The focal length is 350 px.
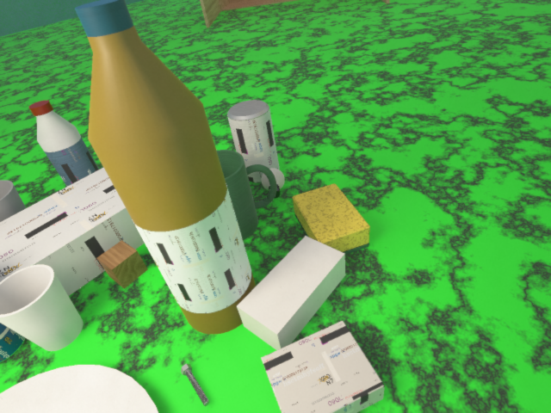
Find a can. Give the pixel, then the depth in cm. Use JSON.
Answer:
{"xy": [254, 135], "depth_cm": 52.7}

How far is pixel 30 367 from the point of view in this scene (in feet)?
1.243

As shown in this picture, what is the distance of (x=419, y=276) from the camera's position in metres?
0.396

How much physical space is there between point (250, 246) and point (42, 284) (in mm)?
246

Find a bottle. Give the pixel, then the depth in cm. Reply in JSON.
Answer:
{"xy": [62, 144], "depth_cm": 56.0}

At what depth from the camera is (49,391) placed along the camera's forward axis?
341 mm

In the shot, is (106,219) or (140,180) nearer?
(140,180)

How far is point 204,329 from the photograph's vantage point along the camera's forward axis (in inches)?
14.74

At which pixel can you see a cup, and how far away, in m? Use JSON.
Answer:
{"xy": [42, 315], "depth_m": 0.352}

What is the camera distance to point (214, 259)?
313mm

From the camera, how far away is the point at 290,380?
30.0 centimetres

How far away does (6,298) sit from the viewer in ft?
1.219

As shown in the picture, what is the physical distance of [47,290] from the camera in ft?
1.151

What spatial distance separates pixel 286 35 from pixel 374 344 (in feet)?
4.115

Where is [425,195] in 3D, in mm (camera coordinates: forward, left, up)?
(500, -217, 16)

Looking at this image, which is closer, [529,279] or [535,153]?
[529,279]

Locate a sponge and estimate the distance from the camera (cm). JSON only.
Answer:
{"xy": [331, 219], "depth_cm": 43.7}

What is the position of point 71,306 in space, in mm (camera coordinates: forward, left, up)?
(390, 230, -113)

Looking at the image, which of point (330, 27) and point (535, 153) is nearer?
point (535, 153)

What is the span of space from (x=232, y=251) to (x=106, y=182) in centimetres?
30.3

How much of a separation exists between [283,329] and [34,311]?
24.7cm
